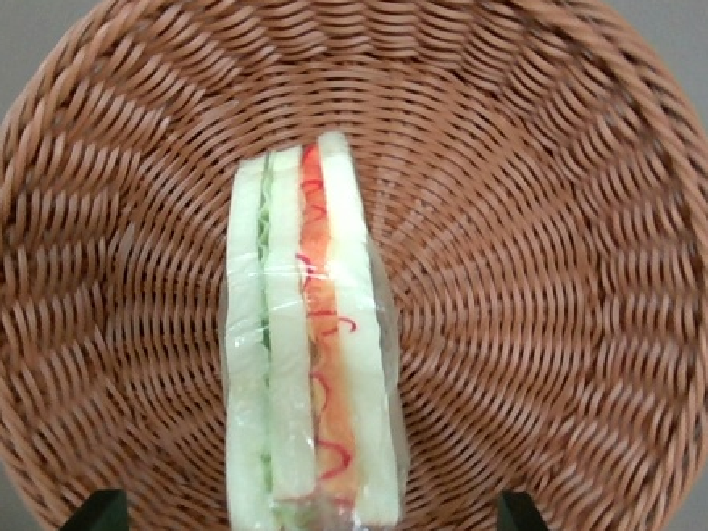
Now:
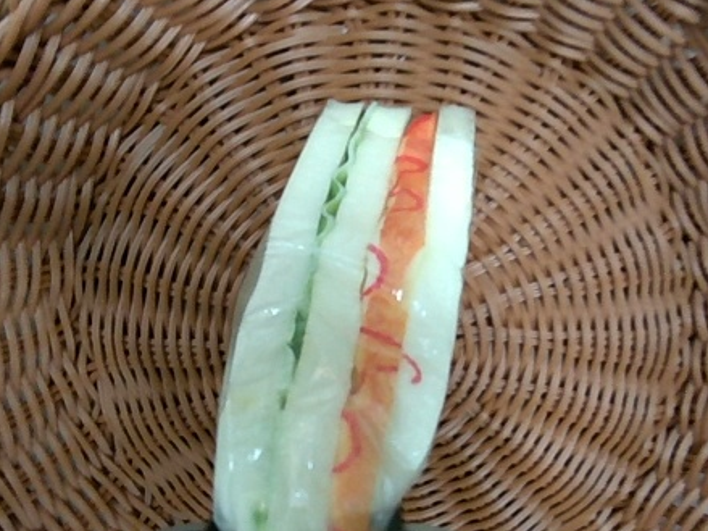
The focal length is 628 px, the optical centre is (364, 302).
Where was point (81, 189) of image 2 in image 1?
[91, 292]
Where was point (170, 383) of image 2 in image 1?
[210, 411]
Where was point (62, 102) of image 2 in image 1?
[55, 234]
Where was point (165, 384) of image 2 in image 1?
[207, 414]
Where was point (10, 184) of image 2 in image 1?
[40, 306]
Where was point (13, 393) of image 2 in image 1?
[97, 459]
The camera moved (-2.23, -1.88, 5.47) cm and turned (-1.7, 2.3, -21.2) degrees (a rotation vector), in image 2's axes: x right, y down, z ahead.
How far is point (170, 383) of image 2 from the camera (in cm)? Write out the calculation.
Match in image 1: (210, 411)
Lens distortion: small
Corrected for the turn = (210, 411) rotated by (1.7, -2.3, 21.2) degrees = (158, 325)
Disparity in y = 325 - 383 = -58 px
Pixels from centre = 325 - 302 = 23 px
Depth = (focal length · move down - pixels from centre · move ahead) / disparity = (628 · (-1.88) - 23 · 5.47) / (-58) = (-1180.64 - 125.81) / (-58) = -1306.45 / (-58) = 22.5 cm
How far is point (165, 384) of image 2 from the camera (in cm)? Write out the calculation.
Match in image 1: (207, 414)
Lens distortion: small
Corrected for the turn = (207, 414) rotated by (1.7, -2.3, 21.2) degrees = (154, 327)
Disparity in y = 327 - 384 = -57 px
Pixels from centre = 327 - 302 = 25 px
Depth = (focal length · move down - pixels from centre · move ahead) / disparity = (628 · (-1.88) - 25 · 5.47) / (-57) = (-1180.64 - 136.75) / (-57) = -1317.39 / (-57) = 23.1 cm
